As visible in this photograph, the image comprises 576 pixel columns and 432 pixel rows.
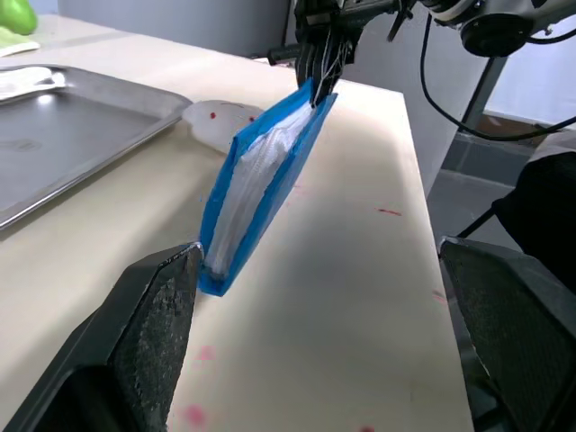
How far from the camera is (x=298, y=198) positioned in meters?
0.309

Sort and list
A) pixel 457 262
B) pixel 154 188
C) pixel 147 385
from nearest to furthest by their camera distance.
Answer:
pixel 147 385 → pixel 457 262 → pixel 154 188

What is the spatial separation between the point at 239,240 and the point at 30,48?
58.6 centimetres

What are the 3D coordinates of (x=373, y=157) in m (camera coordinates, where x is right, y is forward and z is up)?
(0.097, 0.408, 0.065)

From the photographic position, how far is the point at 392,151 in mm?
432

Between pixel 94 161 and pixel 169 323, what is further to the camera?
pixel 94 161

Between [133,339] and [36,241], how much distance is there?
0.205m

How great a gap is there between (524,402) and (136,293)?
3.03 inches

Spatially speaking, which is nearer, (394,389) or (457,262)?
(457,262)

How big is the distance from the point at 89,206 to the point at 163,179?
0.206 feet

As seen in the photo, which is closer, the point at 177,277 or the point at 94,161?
the point at 177,277

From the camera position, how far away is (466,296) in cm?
8.8

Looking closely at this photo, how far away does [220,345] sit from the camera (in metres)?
0.182

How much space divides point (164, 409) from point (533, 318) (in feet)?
0.242

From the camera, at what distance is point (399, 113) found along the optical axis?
1.866 ft

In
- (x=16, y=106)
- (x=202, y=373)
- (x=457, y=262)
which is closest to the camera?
(x=457, y=262)

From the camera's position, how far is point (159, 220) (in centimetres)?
25.1

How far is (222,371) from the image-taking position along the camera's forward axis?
0.562ft

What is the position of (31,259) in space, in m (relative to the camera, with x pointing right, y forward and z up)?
(-0.152, 0.207, -0.027)

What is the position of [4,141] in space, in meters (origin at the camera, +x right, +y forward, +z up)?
(-0.244, 0.300, 0.063)

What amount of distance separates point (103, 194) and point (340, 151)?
0.830 ft

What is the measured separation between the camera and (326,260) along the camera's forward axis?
9.71 inches

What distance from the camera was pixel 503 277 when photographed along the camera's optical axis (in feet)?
0.240
